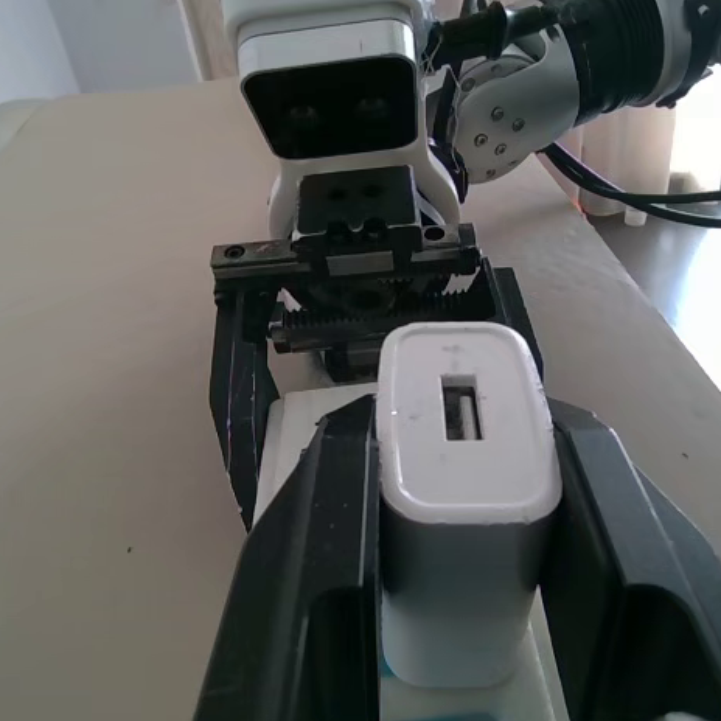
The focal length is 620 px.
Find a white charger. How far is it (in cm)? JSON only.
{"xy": [460, 507], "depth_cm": 7.1}
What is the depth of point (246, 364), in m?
0.16
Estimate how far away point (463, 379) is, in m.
0.09
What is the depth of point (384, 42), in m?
0.13
